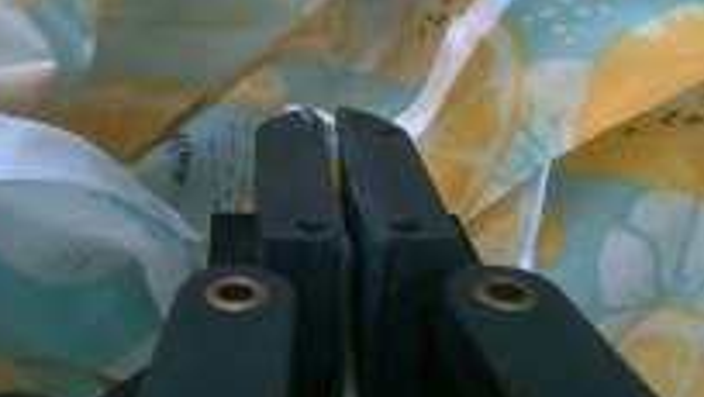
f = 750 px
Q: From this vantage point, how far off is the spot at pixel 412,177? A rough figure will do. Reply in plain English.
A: 9 centimetres.
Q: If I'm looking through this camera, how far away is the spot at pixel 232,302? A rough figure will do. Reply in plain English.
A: The depth is 7 centimetres.
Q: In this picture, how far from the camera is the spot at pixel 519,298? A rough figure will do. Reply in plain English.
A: Roughly 7 centimetres.
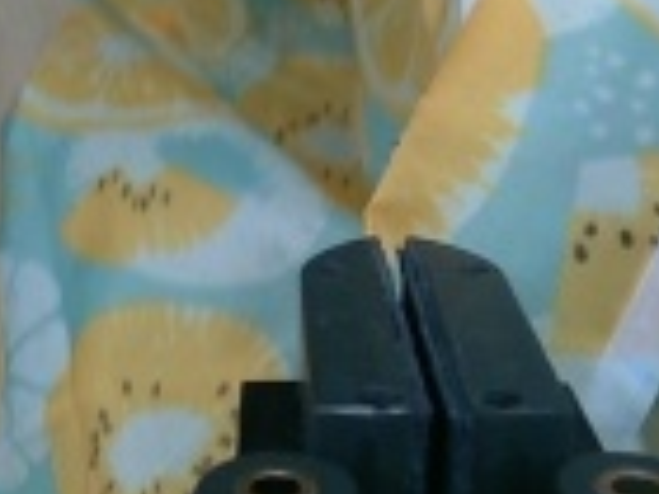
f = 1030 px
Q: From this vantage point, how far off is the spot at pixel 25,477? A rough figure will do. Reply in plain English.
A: 20 centimetres.
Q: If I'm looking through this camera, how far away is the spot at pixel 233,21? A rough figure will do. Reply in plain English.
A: The depth is 27 centimetres.
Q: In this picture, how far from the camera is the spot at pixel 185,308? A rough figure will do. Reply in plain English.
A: Roughly 21 centimetres.
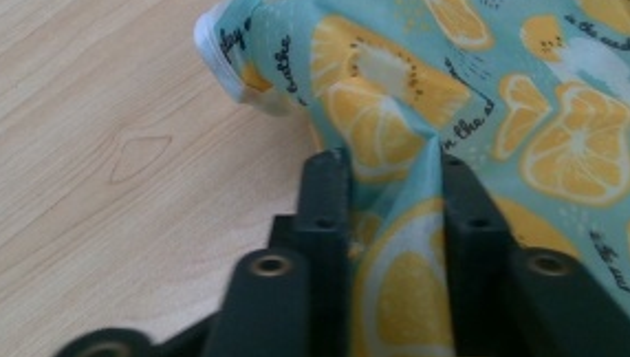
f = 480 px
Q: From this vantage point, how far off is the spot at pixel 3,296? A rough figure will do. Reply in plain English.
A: 19 centimetres.
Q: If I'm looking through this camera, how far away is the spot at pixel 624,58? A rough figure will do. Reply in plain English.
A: The depth is 18 centimetres.
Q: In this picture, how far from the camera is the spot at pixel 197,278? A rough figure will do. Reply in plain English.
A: Roughly 19 centimetres.
